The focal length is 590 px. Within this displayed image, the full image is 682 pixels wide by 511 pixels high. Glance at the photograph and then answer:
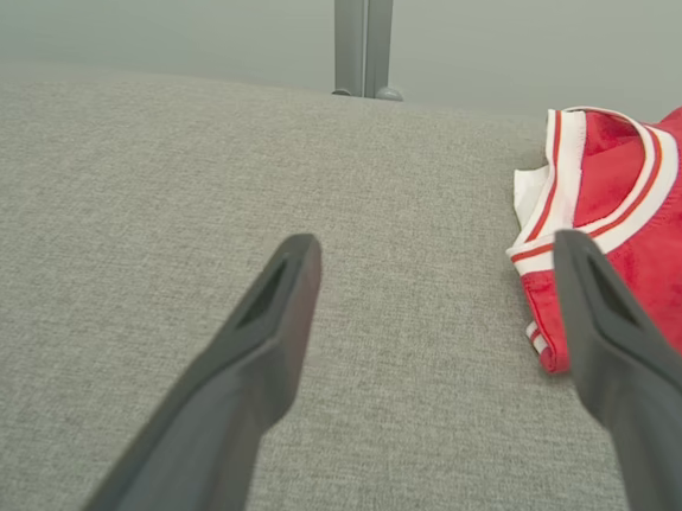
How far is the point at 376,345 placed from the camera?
0.804ft

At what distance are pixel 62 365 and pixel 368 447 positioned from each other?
0.120 metres

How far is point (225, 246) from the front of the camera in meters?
0.290

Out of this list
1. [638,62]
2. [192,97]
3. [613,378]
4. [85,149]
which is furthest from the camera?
[638,62]

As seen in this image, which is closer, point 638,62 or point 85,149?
point 85,149

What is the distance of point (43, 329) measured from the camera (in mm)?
252

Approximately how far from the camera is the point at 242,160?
35.5 centimetres

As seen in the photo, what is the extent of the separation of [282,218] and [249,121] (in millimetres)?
125

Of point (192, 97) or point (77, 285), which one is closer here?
point (77, 285)

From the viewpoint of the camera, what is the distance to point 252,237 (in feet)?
0.971

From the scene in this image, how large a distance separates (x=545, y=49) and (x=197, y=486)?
757mm

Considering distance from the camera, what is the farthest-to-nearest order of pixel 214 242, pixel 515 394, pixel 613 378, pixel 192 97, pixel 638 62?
1. pixel 638 62
2. pixel 192 97
3. pixel 214 242
4. pixel 515 394
5. pixel 613 378

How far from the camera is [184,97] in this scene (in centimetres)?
44.1

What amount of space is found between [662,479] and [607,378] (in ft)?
0.055

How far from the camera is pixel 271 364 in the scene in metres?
0.085

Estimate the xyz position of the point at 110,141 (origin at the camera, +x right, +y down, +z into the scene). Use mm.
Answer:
(-139, -70, 369)

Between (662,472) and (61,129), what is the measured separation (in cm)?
39.5

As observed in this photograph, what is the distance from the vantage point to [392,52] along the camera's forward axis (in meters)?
0.759

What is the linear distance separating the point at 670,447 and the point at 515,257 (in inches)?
7.87

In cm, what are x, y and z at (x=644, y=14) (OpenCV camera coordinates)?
(37.1, -29.5, 65.7)

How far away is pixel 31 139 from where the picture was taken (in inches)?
14.55

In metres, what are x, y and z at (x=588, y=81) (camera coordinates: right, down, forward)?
(0.323, -0.228, 0.720)
